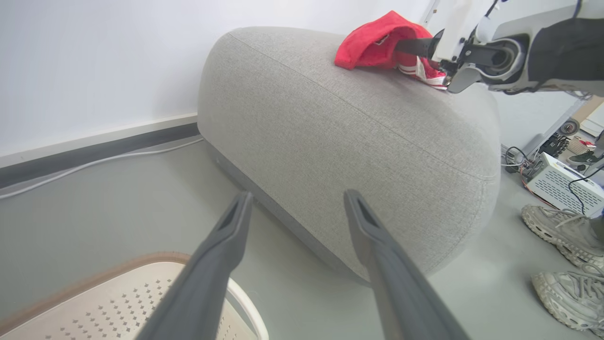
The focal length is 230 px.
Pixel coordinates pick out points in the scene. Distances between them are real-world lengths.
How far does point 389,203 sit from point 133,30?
22.30 inches

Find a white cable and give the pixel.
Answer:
[94, 163]

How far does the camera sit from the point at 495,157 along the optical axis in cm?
30.9

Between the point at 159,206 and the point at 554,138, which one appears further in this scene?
the point at 554,138

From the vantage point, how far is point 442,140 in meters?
0.287

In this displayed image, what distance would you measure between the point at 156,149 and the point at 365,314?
2.098 ft

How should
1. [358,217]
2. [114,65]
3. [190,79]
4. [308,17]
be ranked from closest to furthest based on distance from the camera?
[358,217] → [114,65] → [190,79] → [308,17]

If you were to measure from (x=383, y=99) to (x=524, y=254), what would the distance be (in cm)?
82.5

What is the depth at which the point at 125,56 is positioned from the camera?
1.468 ft

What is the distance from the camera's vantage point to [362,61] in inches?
13.76

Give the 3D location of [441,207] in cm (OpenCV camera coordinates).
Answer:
(16.7, 3.3, 27.5)

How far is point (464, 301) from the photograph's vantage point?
0.535m

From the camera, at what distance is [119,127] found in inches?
20.79

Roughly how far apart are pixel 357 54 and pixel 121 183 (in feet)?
1.758

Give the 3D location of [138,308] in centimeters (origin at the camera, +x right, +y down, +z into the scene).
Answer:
(-21.6, 16.8, 28.7)

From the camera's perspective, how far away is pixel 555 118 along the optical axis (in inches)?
43.38

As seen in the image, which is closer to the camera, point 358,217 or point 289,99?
point 358,217

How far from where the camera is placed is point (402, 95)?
1.102 feet

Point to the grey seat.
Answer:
(354,132)
